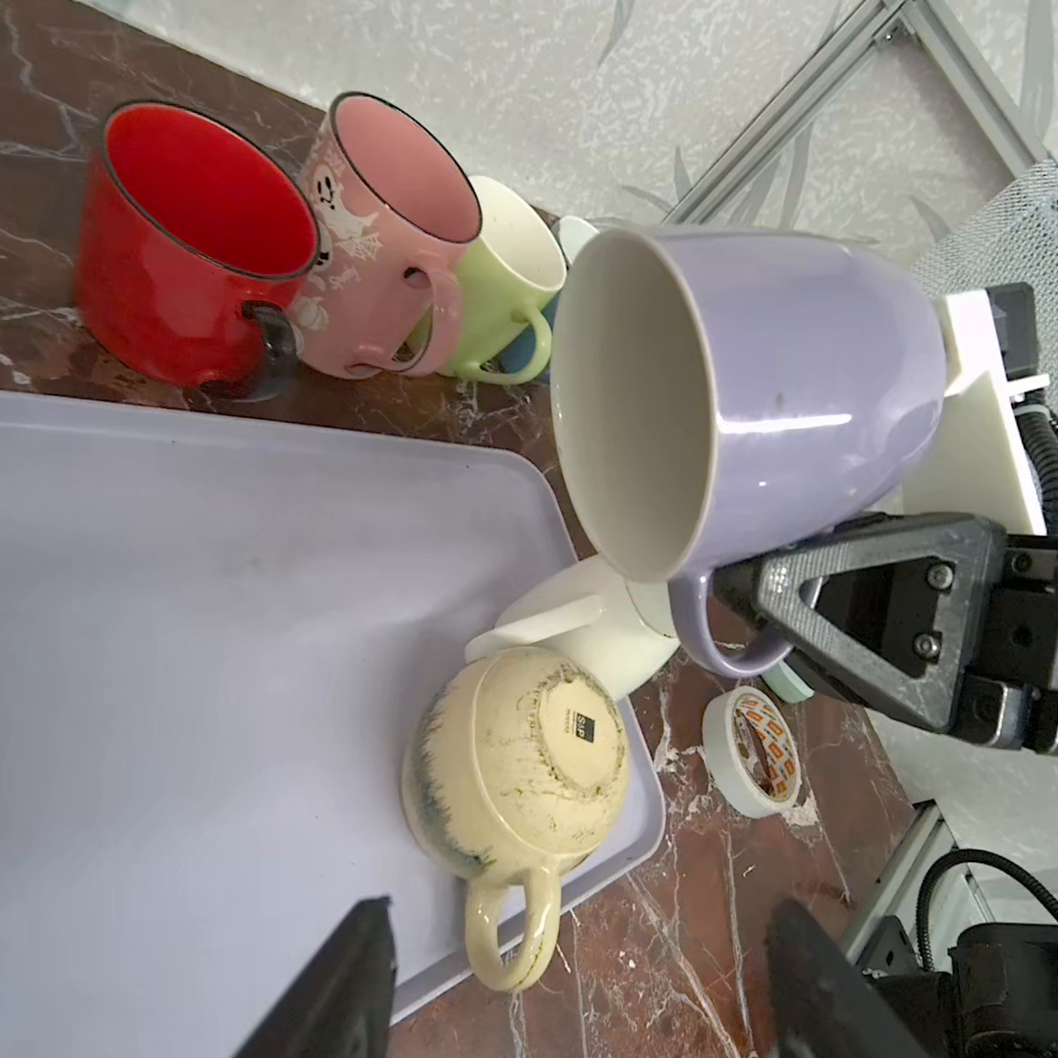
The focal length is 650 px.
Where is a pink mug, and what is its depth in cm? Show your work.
Position in the image: (411, 256)
Endpoints: (321, 232), (469, 245)
Apparent span = √((469 - 321)² + (245 - 232)²) = 149 px
True span ≈ 7.3 cm
Distance = focal length × true span / apparent span = 650 × 7.3 / 149 = 31.8 cm
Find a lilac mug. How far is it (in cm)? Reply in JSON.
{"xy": [748, 352], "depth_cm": 14.5}
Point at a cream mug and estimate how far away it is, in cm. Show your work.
Position in the image: (519, 754)
Endpoints: (404, 763), (590, 852)
Apparent span = √((590 - 404)² + (852 - 763)²) = 206 px
True span ≈ 9.1 cm
Distance = focal length × true span / apparent span = 650 × 9.1 / 206 = 28.7 cm
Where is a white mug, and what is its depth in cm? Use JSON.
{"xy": [589, 615], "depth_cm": 33.5}
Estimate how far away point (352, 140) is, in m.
0.328
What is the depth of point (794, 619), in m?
0.194
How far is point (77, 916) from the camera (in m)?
0.218
